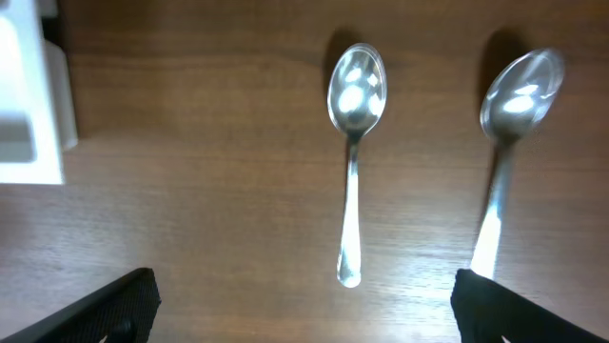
- To get the tool pointing straight at the spoon at column 358, row 81, which way do I go and by how much?
- 0.038 metres right / 0.038 metres up
- In this image, is the long shiny metal handle at column 349, row 255 less than 0.1 metres from the tips of the fingers? Return a boolean.
- False
- By how much should the gripper move forward to bring its tips level with the spoon at column 358, row 81?
- About 0.148 metres
